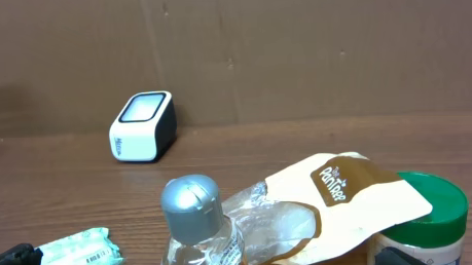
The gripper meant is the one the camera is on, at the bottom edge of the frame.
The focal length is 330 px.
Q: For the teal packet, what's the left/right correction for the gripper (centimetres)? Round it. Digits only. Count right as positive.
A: -14
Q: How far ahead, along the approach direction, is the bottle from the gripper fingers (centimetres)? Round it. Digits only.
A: 6
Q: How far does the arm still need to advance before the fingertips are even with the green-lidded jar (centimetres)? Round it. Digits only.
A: 11
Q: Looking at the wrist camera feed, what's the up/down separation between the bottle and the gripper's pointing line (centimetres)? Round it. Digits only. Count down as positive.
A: 6
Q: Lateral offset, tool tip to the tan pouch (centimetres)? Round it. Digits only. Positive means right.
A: 10
